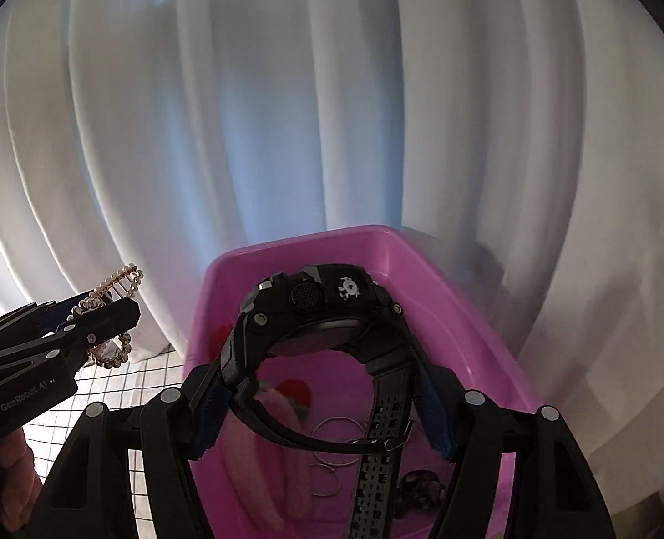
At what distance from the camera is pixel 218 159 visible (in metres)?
0.286

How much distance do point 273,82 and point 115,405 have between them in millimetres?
548

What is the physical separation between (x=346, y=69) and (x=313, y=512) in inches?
19.65

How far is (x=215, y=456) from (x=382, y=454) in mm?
150

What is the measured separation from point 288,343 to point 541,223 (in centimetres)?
25.6

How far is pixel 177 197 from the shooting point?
317 mm

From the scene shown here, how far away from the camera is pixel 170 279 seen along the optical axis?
0.326m

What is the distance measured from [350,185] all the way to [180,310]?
285 mm

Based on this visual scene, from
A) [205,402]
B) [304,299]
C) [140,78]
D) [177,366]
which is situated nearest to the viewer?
[205,402]

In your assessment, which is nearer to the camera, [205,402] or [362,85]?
[205,402]

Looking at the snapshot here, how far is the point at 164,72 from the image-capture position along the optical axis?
222mm

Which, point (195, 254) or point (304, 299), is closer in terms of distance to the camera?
point (304, 299)

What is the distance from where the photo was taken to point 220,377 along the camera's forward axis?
0.087 meters

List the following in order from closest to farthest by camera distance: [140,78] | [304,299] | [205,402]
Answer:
[205,402] → [304,299] → [140,78]

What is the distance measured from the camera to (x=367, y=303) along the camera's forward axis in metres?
0.102

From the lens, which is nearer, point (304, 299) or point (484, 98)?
point (304, 299)

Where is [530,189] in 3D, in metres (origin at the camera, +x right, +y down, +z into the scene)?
(0.188, -0.076, 0.207)

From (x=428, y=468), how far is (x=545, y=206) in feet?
1.017

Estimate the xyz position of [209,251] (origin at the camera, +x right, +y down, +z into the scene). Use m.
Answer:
(-0.167, -0.025, 0.354)

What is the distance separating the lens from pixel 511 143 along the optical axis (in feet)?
0.875

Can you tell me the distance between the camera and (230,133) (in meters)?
0.314

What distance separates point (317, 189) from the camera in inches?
14.57

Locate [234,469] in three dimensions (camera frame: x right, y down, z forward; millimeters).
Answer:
(-74, 155, 166)
